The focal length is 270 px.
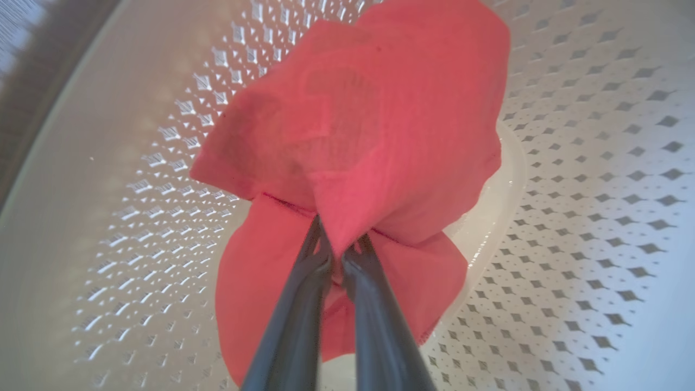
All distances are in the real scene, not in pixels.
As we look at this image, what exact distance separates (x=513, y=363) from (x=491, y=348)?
17mm

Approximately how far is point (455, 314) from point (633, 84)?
0.177 metres

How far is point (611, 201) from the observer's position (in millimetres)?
142

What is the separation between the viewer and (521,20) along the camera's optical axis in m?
0.118

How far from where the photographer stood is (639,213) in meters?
0.128

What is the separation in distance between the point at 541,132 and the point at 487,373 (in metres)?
0.156

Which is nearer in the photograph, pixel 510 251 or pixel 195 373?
pixel 195 373

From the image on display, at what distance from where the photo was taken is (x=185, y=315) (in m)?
0.180

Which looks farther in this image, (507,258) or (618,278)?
(507,258)

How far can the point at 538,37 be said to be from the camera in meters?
0.120

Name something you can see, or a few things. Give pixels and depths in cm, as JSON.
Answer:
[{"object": "basket wall", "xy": [597, 163], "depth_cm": 14.4}]

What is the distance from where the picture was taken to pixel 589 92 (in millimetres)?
124

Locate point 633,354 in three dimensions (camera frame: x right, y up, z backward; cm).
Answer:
(12.7, -7.3, -10.9)

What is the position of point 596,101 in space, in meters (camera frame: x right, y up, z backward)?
(0.122, 0.042, -0.125)

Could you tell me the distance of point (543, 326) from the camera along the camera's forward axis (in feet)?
0.497

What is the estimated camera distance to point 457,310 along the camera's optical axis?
20.4 centimetres

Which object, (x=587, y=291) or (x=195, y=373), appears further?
(x=195, y=373)
